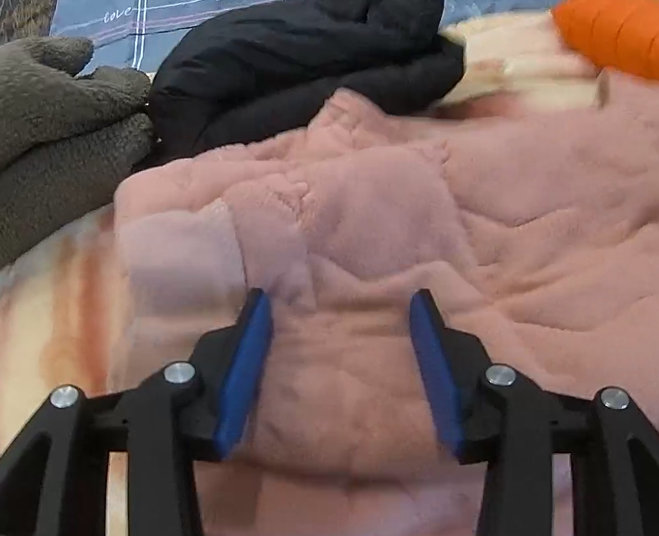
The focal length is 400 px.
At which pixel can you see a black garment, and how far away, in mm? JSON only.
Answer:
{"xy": [312, 60], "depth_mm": 235}

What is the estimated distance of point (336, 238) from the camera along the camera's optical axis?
136mm

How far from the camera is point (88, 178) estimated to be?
0.227m

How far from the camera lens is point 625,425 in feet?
0.194

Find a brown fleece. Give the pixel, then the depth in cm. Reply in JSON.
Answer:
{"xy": [8, 164], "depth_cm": 19.5}

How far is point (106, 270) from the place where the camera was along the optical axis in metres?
0.200

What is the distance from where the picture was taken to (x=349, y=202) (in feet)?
0.452

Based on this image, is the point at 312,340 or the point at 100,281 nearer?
the point at 312,340

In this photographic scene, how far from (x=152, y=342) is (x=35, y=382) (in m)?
0.105

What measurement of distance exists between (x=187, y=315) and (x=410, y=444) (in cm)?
7.9

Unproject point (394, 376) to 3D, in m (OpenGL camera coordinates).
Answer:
(0.019, -0.032, -0.113)

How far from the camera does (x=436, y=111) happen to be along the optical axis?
0.892 ft

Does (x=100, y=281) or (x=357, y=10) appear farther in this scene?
(x=357, y=10)

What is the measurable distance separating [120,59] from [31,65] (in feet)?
1.982

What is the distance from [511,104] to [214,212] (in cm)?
25.8

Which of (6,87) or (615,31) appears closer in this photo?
(6,87)

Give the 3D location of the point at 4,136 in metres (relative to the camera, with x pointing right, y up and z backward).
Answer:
(-0.207, 0.070, -0.177)

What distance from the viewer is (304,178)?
0.143m

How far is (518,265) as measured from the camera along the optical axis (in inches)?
5.30
